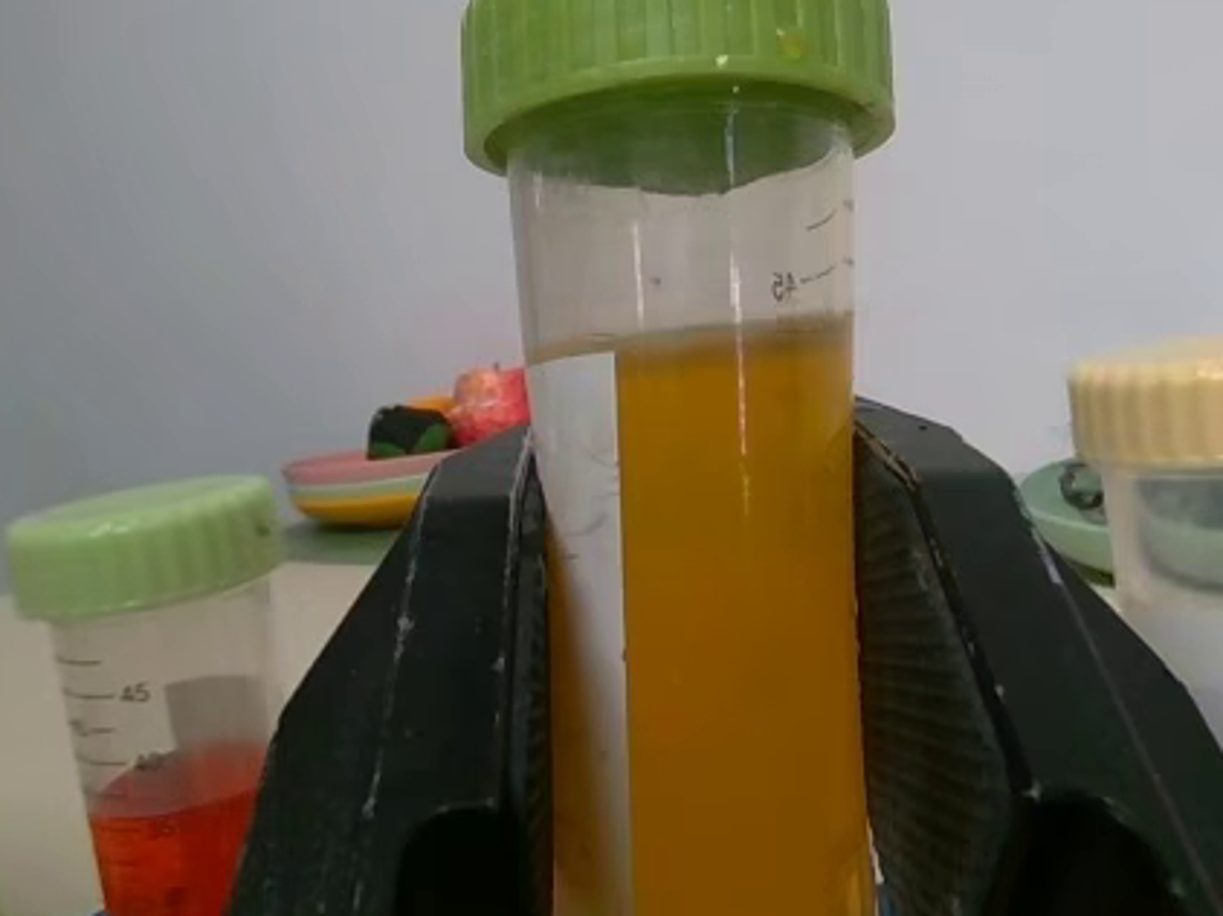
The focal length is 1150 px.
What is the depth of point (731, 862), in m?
0.08
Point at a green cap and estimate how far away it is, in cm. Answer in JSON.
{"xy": [702, 1], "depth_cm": 7.1}
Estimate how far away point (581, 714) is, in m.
0.08
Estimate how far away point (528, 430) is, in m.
0.09
